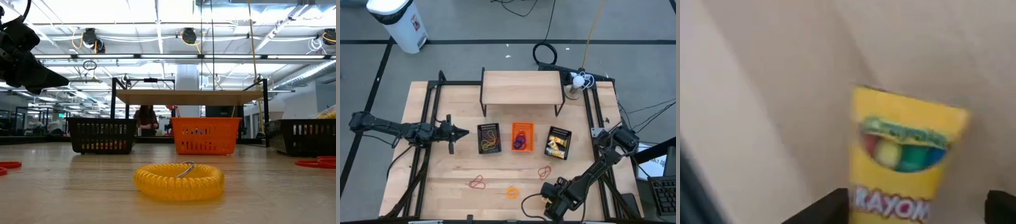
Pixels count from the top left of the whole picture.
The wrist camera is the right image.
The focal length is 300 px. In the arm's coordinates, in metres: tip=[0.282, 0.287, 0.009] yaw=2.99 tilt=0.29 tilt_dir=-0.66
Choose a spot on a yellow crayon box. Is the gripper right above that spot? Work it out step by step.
Yellow crayon box: at (899, 198)
Going straight down, the gripper lands at: (915, 198)
Offset right in the image ≈ -0.002 m
Offset up in the image ≈ 0.007 m
Image right, in the arm's axes = (cos(yaw), sin(yaw)) = (cos(2.99), sin(2.99)) = (-0.989, 0.151)
Image up, in the arm's axes = (-sin(yaw), cos(yaw)) = (-0.151, -0.989)
Move = offset right × image right + offset up × image up = -0.002 × (-0.989, 0.151) + 0.007 × (-0.151, -0.989) = (0.001, -0.007) m
Goal = tip + move = (0.282, 0.287) + (0.001, -0.007) = (0.283, 0.280) m
Length of the move = √(0.001² + (-0.007)²) = 0.007 m
Lined up (within 0.02 m)? 0.007 < 0.02, so yes
